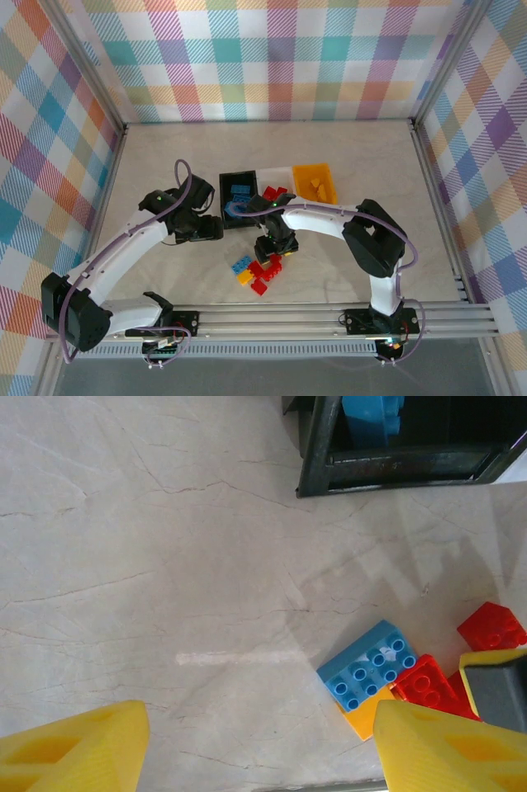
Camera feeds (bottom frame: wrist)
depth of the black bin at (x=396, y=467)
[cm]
17.4
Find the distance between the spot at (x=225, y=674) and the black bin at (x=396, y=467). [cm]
16.9
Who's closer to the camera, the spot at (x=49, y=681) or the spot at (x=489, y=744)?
spot at (x=489, y=744)
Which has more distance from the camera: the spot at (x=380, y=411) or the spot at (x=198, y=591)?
spot at (x=198, y=591)
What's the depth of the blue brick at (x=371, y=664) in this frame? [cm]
22.2
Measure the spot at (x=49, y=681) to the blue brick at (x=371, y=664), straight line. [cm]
21.9
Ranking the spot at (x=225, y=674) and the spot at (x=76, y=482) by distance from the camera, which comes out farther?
spot at (x=225, y=674)
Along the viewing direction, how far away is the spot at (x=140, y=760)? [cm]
8.8
